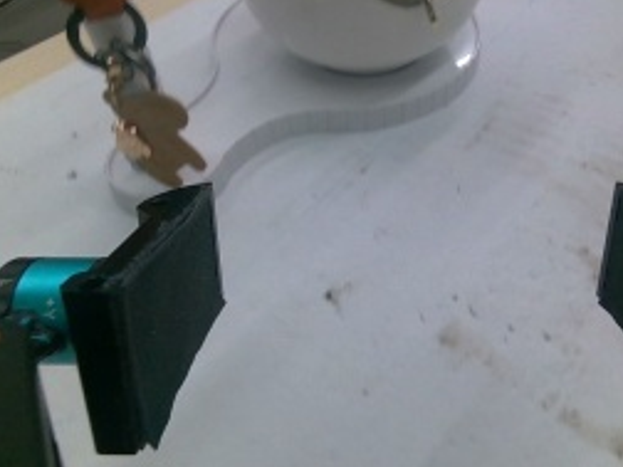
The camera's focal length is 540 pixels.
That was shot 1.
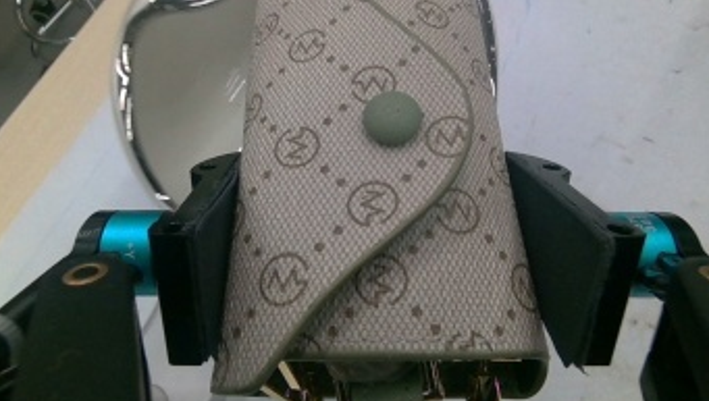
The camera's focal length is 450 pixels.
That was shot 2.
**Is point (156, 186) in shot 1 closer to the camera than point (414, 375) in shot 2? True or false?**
false

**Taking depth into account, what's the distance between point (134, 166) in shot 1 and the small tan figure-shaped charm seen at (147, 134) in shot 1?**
4.3 centimeters

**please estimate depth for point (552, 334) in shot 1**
20.5 centimeters

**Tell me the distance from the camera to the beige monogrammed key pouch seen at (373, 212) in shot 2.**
6.7 centimeters

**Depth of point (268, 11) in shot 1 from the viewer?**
26.3 centimeters

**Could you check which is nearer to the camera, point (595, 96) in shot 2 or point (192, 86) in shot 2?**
point (192, 86) in shot 2

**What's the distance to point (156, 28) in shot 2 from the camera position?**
13.4 centimeters

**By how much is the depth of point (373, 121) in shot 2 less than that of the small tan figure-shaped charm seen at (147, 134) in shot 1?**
15.8 centimeters

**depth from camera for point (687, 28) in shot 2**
23.3 centimeters

